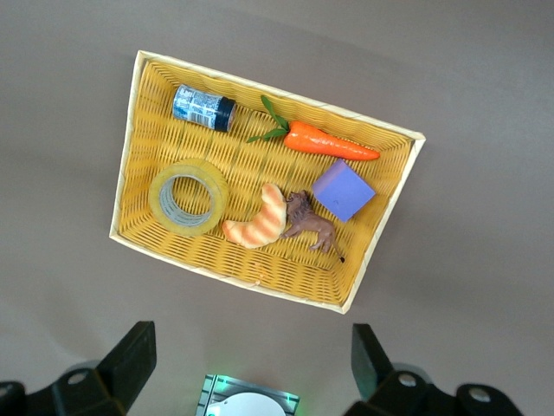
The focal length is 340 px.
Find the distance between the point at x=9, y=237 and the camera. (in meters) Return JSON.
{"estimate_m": 0.590}

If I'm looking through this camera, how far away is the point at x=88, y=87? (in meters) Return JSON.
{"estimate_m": 0.508}

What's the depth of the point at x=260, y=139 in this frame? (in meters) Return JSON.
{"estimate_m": 0.516}

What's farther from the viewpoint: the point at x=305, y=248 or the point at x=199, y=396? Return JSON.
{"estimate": "point at x=199, y=396"}

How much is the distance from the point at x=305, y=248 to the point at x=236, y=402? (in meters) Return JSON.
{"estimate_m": 0.353}

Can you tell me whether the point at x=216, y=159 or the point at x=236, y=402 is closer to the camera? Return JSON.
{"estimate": "point at x=216, y=159"}

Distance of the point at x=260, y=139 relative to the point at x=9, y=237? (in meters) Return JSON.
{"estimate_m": 0.483}

